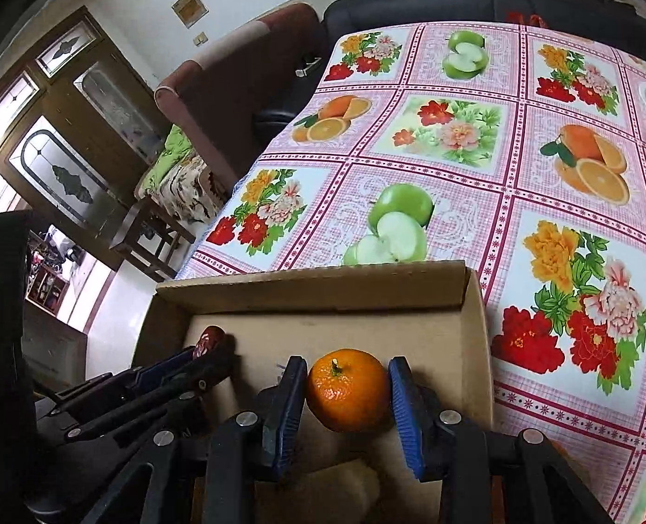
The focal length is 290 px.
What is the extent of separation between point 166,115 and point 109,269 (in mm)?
2379

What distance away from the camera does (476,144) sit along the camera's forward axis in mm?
182

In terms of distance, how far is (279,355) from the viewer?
15.5 centimetres

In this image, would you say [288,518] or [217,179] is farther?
[217,179]

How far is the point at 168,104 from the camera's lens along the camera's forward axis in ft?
2.91

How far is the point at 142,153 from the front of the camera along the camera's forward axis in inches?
94.95

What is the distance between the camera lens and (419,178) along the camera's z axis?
186 mm

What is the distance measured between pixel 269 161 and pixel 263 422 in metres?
0.26

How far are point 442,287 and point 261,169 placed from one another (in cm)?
22.6

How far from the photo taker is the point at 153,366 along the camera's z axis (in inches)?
5.41

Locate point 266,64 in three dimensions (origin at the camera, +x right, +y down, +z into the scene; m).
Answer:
(-0.277, -0.923, 1.077)

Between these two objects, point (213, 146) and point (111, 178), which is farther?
point (111, 178)

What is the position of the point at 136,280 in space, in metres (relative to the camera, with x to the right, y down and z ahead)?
(-1.561, 0.113, 2.012)

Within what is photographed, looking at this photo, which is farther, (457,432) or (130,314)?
(130,314)

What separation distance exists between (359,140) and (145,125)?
3170mm

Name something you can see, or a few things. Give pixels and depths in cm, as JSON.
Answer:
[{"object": "desk", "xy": [477, 195], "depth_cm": 16.1}]

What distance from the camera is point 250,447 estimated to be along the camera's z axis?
65mm

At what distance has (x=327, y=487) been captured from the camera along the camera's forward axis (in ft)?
0.26
